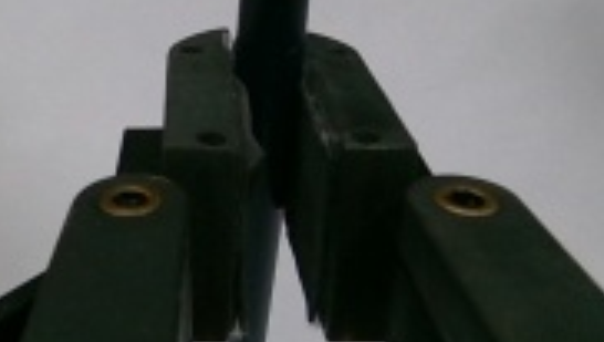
What's nearer the camera in this picture, the spot at pixel (200, 11) or the spot at pixel (280, 38)?
the spot at pixel (280, 38)
From where the camera is, is the spot at pixel (107, 190) the more distant one compared to the spot at pixel (77, 8)?
no
Camera distance of the spot at pixel (569, 58)? [millimeters]
approx. 302 millimeters
